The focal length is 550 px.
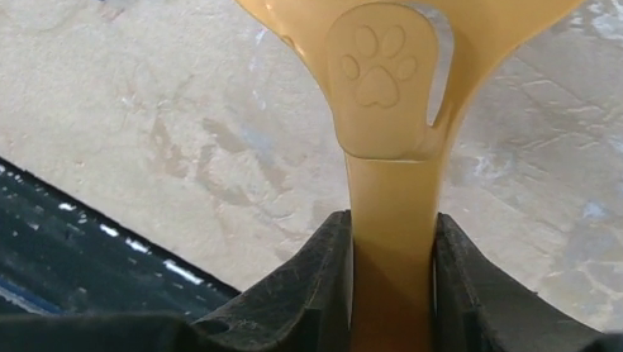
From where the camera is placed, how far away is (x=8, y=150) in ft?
0.841

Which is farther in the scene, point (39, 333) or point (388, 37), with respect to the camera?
point (388, 37)

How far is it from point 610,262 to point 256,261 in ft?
0.490

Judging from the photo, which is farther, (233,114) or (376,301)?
(233,114)

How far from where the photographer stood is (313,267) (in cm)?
11.9

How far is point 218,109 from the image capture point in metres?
0.221

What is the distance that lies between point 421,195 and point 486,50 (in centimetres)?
3.3

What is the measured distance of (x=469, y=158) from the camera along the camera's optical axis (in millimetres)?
202

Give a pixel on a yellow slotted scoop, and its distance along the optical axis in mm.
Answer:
[391, 88], 101 mm

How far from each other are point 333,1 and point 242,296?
6.1 cm

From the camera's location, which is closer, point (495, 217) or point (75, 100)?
point (495, 217)

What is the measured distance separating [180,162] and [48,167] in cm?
6.1

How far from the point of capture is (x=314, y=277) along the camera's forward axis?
11.3 cm

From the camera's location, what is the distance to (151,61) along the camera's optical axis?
0.219 meters

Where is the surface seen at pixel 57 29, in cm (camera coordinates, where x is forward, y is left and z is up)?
(22.3, 9.5, 5.6)

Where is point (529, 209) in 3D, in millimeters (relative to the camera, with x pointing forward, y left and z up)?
(204, -85, -13)

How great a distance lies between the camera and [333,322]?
100mm

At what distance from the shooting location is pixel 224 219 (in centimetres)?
24.4
